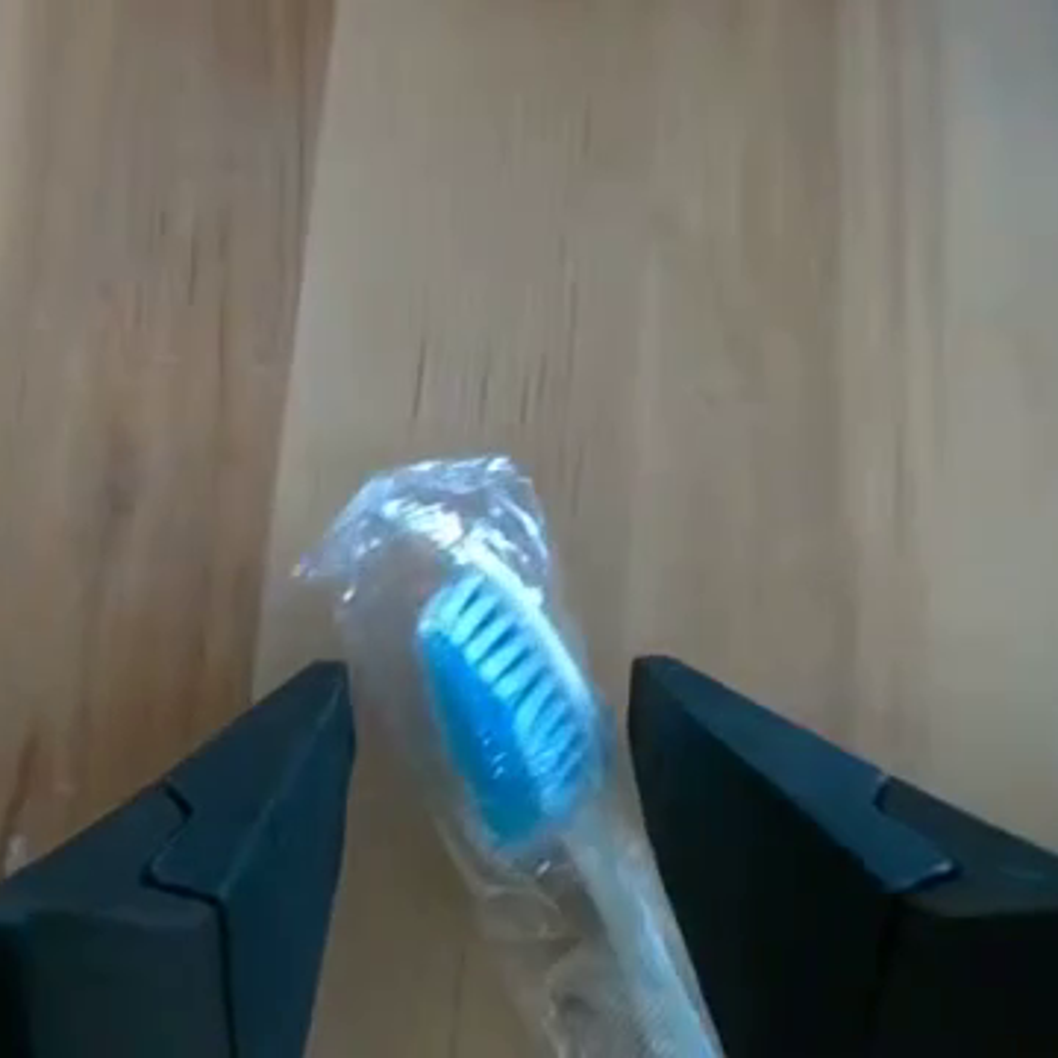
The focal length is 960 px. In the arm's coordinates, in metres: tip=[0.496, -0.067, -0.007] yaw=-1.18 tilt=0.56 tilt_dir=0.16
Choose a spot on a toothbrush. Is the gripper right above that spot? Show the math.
Toothbrush: pixel (515, 700)
Where the gripper would land: (504, 689)
Gap right in the picture ≈ -0.004 m
Gap up in the picture ≈ -0.001 m
Picture right, in the arm's axes = (cos(yaw), sin(yaw)) = (cos(-1.18), sin(-1.18)) = (0.381, -0.925)
Picture up, in the arm's axes = (-sin(yaw), cos(yaw)) = (0.925, 0.381)
Move = gap right × picture right + gap up × picture up = -0.004 × (0.381, -0.925) + (-0.001) × (0.925, 0.381) = (-0.002, 0.003) m
New position = tip + move = (0.496, -0.067) + (-0.002, 0.003) = (0.494, -0.064) m
Length of the move = √((-0.002)² + 0.003²) = 0.004 m
Lined up (within 0.02 m)? 0.004 < 0.02, so yes
